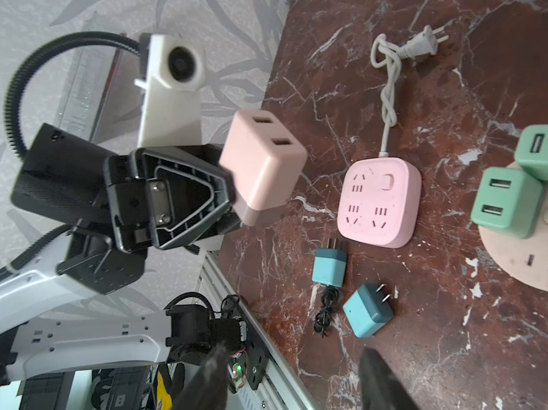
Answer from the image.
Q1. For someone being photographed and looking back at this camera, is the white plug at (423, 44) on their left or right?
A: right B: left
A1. B: left

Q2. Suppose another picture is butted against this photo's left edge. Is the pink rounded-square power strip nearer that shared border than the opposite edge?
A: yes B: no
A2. B: no

